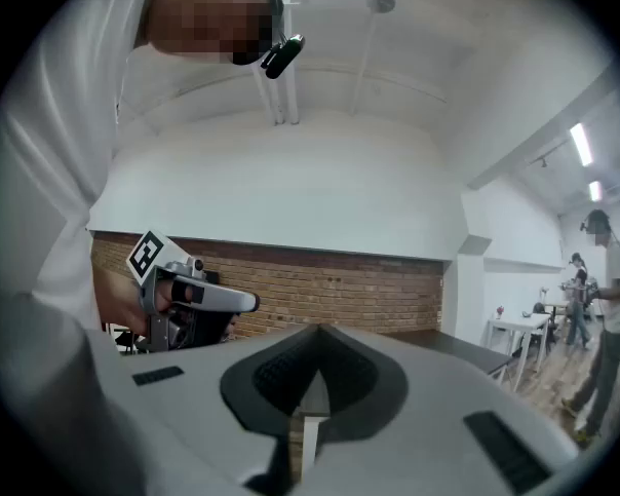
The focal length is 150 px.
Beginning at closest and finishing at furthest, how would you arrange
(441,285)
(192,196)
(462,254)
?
(462,254) → (441,285) → (192,196)

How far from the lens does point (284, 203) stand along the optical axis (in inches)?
48.38

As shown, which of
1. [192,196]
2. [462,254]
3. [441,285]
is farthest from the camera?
[192,196]

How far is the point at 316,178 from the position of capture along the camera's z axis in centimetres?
125.9

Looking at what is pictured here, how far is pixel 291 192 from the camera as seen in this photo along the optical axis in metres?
1.244

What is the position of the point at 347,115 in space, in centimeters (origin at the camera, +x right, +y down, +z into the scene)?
(40.9, -150.6, 140.9)

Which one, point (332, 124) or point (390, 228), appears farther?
point (332, 124)

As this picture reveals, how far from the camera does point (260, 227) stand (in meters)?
1.205

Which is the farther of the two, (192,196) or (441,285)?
(192,196)

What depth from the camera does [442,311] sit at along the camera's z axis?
1112 mm

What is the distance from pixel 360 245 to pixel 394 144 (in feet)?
3.922

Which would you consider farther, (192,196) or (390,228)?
(192,196)

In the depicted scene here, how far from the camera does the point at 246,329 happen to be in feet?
3.928

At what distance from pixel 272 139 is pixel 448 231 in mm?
1928

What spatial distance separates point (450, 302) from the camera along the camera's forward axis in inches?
41.38

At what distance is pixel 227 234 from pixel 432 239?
5.756 ft

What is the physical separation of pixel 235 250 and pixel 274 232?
438 millimetres

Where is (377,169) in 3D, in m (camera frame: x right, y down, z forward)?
(0.610, -0.717, 1.257)

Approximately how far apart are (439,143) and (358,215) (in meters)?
1.454

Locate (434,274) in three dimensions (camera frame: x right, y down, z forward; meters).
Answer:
(1.170, 0.255, 1.200)

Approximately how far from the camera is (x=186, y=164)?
1.385m

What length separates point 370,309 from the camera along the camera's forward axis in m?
1.183

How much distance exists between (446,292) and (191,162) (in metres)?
2.956
